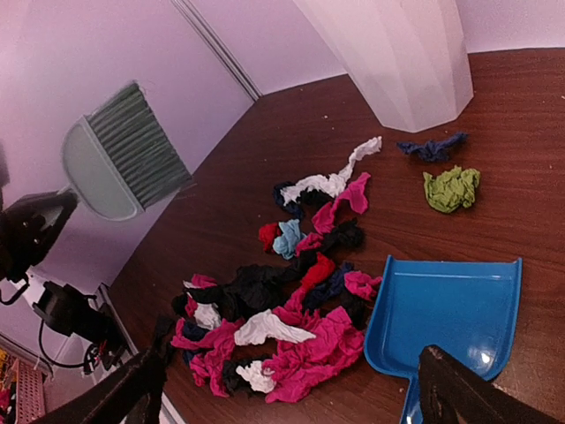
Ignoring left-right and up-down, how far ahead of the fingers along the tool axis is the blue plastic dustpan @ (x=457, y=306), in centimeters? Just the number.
10.0
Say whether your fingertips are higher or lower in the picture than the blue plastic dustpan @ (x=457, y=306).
lower
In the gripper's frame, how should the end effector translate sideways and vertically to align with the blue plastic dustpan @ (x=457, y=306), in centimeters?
right: 14.0, then down: 7.2
